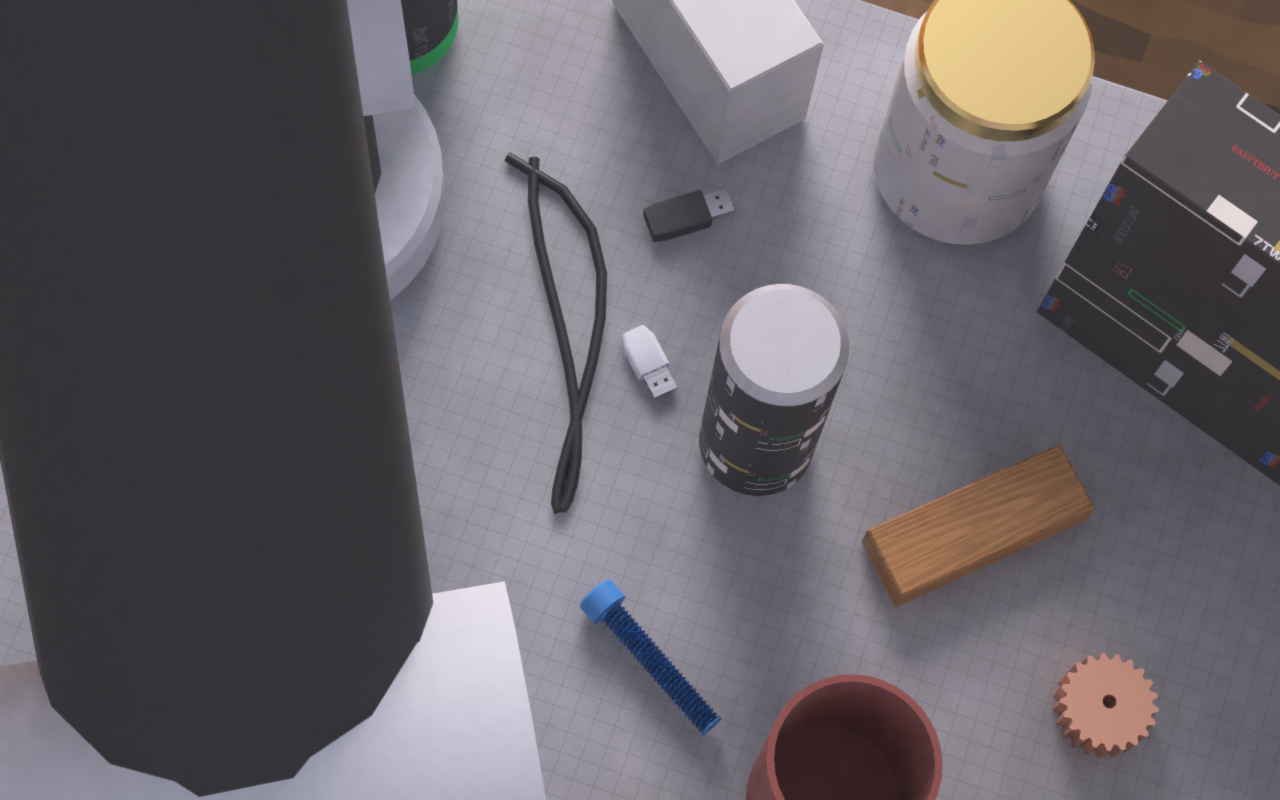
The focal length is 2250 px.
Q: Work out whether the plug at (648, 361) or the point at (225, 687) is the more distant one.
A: The plug at (648, 361)
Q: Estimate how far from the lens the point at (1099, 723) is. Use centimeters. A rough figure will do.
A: Approximately 98 centimetres
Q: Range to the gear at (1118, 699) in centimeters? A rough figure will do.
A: Approximately 99 centimetres
